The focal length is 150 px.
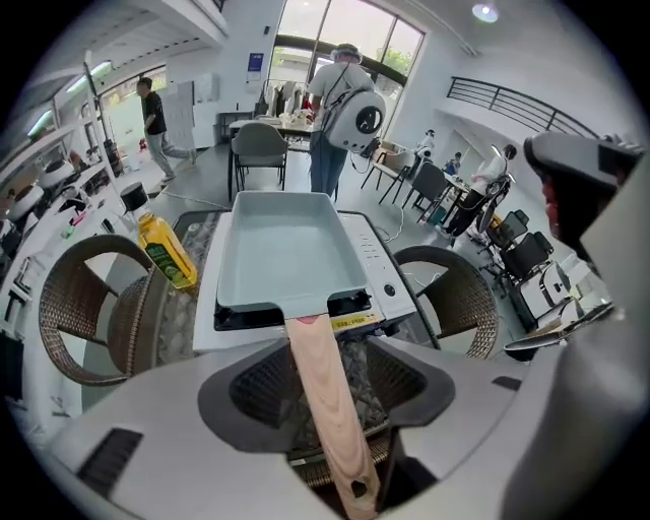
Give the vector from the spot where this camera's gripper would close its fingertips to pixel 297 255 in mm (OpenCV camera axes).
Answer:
(-52, -63, 111)

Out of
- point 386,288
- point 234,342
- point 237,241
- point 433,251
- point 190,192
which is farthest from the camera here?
point 190,192

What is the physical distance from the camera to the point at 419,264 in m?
1.488

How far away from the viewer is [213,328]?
15.6 centimetres

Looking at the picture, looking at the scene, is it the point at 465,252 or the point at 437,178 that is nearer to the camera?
the point at 437,178

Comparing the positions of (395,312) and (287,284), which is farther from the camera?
(395,312)

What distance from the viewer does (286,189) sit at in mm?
1790

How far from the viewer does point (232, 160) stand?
1.145 meters

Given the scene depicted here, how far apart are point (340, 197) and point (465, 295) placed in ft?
5.918

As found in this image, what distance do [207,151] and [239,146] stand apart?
2697 mm

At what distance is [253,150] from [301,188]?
90.7 centimetres

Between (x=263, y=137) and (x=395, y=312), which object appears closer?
(x=395, y=312)

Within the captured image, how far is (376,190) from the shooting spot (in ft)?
7.877

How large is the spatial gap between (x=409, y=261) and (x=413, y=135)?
16.897 feet

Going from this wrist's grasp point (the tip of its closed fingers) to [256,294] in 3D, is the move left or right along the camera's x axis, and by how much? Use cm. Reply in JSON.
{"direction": "left", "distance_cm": 9.3}

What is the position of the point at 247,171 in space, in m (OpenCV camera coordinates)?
(-1.176, -1.343, 1.917)

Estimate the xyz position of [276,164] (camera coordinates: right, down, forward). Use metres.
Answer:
(-0.455, -0.886, 1.209)

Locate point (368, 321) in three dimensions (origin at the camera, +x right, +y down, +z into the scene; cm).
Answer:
(5.8, 8.5, 20.7)

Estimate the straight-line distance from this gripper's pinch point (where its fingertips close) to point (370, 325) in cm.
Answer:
11.9

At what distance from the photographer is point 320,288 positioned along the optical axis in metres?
0.196

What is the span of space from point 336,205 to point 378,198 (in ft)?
2.760

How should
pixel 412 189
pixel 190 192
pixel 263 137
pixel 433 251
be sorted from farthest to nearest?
pixel 412 189 → pixel 190 192 → pixel 263 137 → pixel 433 251

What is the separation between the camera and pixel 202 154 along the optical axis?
2.202 meters

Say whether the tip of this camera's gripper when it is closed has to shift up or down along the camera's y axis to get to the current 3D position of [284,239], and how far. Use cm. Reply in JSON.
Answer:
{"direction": "up", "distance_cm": 8.9}

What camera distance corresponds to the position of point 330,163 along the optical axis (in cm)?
121.8

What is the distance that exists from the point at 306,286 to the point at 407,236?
191.3cm

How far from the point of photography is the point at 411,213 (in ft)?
7.223
